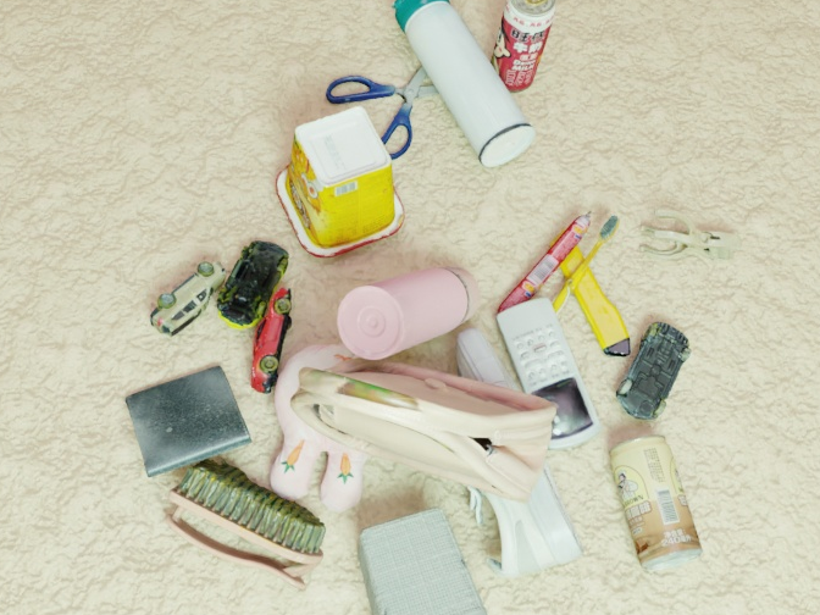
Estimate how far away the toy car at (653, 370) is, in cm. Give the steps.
Edge pixels: (675, 327), (631, 415)
True size across the line of sight ≈ 9.8 cm
Apparent size = √((675 - 631)² + (415 - 327)²) = 98 px
Focal length ≈ 1120 px
Distance from the camera = focal length · true size / apparent size = 1120 · 9.8 / 98 = 112.0 cm
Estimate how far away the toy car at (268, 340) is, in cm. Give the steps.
Edge pixels: (284, 287), (256, 391)
True size across the line of sight ≈ 10.5 cm
Apparent size = √((284 - 256)² + (391 - 287)²) = 108 px
Distance from the camera = focal length · true size / apparent size = 1120 · 10.5 / 108 = 108.9 cm
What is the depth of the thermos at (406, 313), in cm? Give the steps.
Edge pixels: (337, 332), (475, 294)
True size across the line of sight ≈ 13.3 cm
Apparent size = √((475 - 337)² + (332 - 294)²) = 143 px
Distance from the camera = focal length · true size / apparent size = 1120 · 13.3 / 143 = 104.2 cm
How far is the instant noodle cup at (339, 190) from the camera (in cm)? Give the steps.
Edge pixels: (313, 120), (360, 246)
True size across the line of sight ≈ 13.5 cm
Apparent size = √((360 - 313)² + (246 - 120)²) = 134 px
Distance from the camera = focal length · true size / apparent size = 1120 · 13.5 / 134 = 112.8 cm
